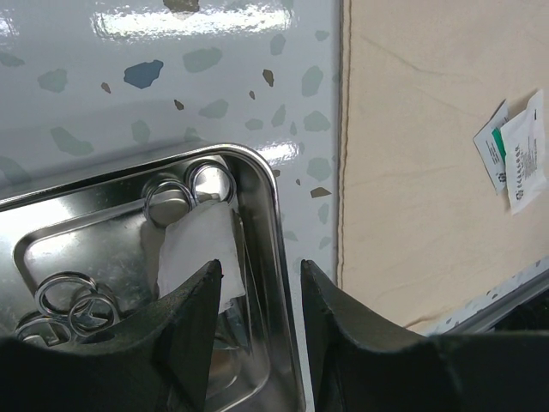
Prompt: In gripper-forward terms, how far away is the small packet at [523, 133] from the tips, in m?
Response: 0.188

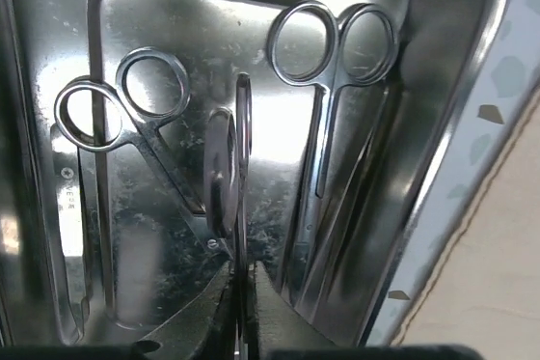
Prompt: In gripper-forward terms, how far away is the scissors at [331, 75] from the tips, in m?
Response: 0.060

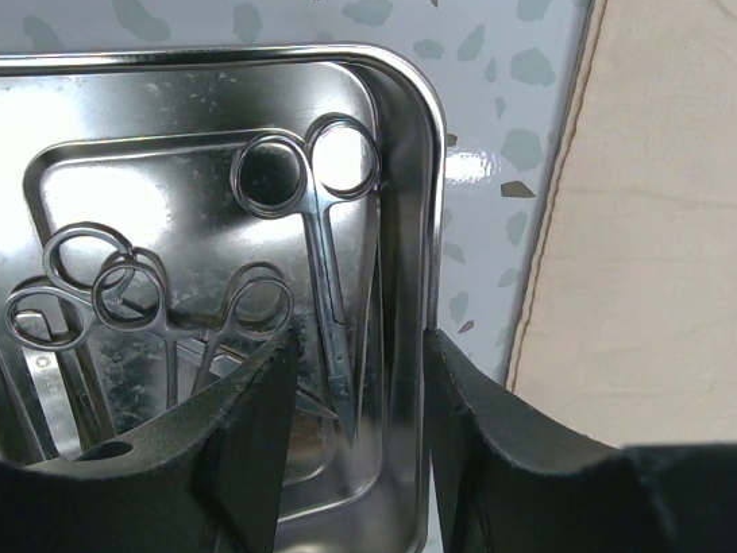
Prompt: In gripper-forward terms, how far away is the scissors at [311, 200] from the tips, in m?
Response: 0.063

